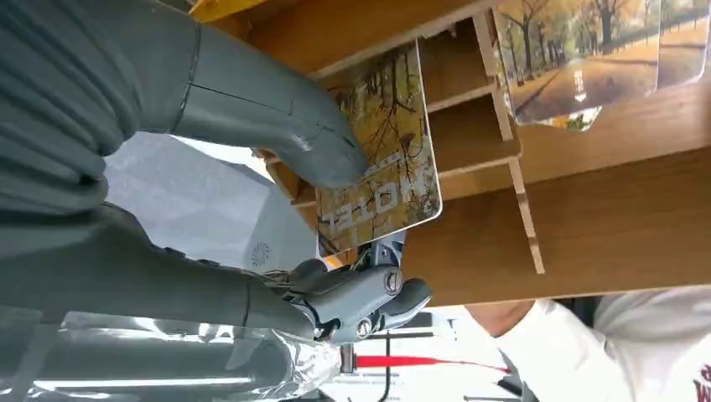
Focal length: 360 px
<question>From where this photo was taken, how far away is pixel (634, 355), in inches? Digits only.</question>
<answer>22.9</answer>
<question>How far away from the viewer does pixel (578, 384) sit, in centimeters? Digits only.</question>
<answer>56.9</answer>
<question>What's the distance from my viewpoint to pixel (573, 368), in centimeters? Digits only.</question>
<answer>56.9</answer>
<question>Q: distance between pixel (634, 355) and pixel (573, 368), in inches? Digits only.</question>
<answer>4.2</answer>
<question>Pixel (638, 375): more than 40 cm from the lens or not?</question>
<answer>yes</answer>
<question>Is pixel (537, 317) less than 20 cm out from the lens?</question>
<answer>no</answer>
